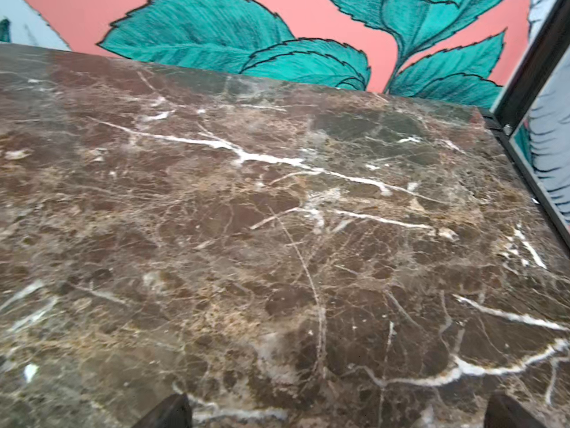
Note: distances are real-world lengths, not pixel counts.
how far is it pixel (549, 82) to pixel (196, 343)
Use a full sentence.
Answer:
The actual distance between pixel (549, 82) and pixel (196, 343) is close to 48.7cm.
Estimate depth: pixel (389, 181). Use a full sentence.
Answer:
The distance between the camera and pixel (389, 181) comes out to 26.8cm.
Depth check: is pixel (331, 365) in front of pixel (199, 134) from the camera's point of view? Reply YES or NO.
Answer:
YES
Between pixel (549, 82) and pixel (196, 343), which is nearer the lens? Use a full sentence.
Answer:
Looking at pixel (196, 343) and pixel (549, 82), the camera sits closer to pixel (196, 343).
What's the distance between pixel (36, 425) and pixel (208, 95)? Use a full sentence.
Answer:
Measured point to point, pixel (36, 425) and pixel (208, 95) are 29.0cm apart.
